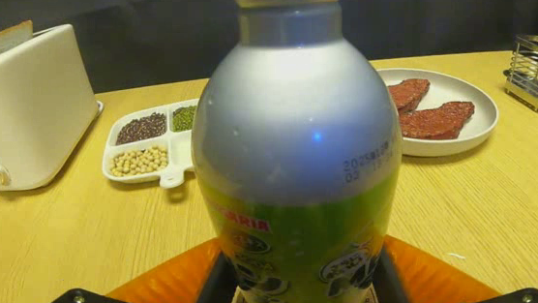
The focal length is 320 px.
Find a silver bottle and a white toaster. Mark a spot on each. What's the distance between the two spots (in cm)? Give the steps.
Silver bottle: pixel (298, 120), depth ≈ 7.3 cm
White toaster: pixel (40, 89), depth ≈ 24.8 cm
Offset in the image plane ≈ 28.4 cm
Depth offset = 24.8 - 7.3 = 17.5 cm
Straight-line distance = √(offset in the image plane² + depth offset²) = √(28.4² + 17.5²) = 33.4 cm
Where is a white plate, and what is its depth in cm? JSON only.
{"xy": [448, 89], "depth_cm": 40.1}
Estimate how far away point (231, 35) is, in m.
0.56
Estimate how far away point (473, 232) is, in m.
0.20
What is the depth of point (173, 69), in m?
0.56
